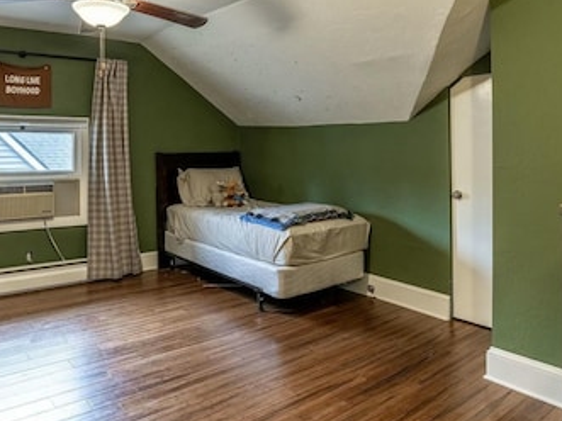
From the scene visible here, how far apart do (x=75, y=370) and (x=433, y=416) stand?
1.96m

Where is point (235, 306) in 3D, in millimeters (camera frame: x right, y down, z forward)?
(-392, 763, 3981)

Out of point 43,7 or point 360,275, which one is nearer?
point 43,7

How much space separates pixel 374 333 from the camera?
346cm

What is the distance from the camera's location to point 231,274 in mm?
4184

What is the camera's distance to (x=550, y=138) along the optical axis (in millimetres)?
2529

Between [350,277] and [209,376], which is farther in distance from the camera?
[350,277]

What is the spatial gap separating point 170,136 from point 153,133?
206 mm

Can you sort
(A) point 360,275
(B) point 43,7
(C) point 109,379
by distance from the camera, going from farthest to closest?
(A) point 360,275
(B) point 43,7
(C) point 109,379

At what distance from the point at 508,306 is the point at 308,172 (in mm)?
2448

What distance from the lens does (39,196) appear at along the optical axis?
13.8 feet

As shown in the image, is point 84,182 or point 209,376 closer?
point 209,376

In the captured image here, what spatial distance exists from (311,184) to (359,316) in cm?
151

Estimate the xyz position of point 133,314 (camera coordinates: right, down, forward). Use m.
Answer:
(-1.16, 0.80, 3.73)

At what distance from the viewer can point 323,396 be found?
8.65 ft

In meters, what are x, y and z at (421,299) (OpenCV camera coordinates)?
(1.08, 0.67, 3.91)

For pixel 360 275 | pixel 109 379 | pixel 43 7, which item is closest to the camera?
pixel 109 379

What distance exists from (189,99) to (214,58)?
37.6 inches

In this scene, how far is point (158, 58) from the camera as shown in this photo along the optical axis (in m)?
4.86

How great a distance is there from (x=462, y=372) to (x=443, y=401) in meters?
0.37

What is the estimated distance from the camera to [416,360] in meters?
3.07

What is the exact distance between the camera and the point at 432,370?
295cm

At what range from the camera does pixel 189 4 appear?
136 inches
